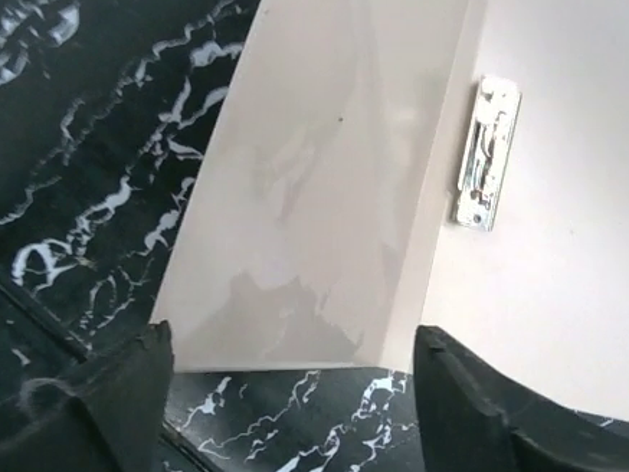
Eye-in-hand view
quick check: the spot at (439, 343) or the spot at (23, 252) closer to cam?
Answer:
The spot at (439, 343)
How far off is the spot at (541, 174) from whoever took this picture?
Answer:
42.9 cm
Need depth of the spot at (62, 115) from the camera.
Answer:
39.4 cm
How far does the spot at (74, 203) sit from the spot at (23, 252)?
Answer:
4.2 cm
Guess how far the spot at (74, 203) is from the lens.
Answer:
38.8 cm
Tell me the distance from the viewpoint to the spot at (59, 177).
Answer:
38.9 cm
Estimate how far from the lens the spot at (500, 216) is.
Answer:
42.1 cm
